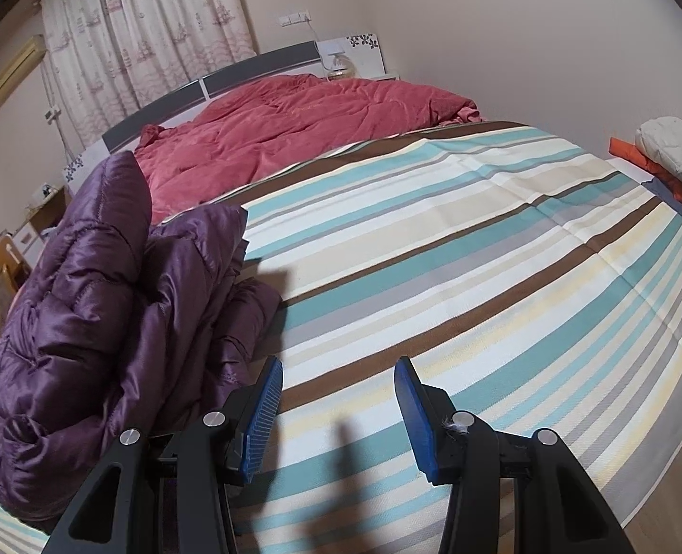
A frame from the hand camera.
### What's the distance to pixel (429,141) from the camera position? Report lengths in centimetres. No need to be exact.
Around 41 centimetres.

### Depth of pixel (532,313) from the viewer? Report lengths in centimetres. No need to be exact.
I'd estimate 17 centimetres.

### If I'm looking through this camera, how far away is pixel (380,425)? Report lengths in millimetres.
It's about 145 millimetres away.

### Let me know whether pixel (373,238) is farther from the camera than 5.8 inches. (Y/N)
Y

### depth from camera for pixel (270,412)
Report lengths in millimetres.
Maybe 95 millimetres.

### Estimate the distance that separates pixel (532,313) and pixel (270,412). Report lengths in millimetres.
It's about 179 millimetres.

